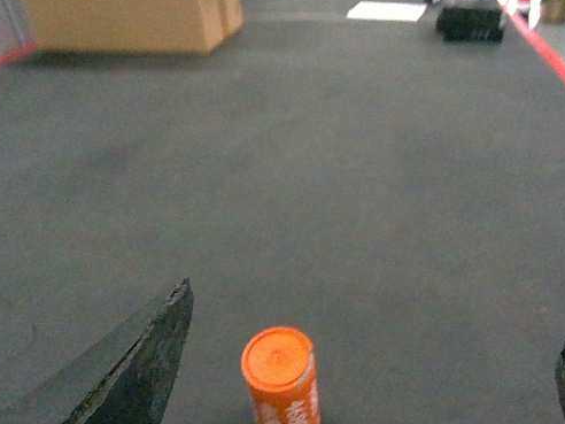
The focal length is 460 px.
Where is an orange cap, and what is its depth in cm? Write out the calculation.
Position in the image: (280, 390)
Edge pixels: (250, 396), (317, 384)
Apparent size = √((317 − 250)² + (396 − 384)²) = 68 px
Real size ≈ 4.3 cm
Depth = focal length × real size ÷ apparent size = 460 × 4.3 ÷ 68 = 29.1 cm
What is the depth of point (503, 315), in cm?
41.9
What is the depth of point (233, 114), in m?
0.809
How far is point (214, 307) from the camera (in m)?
0.437
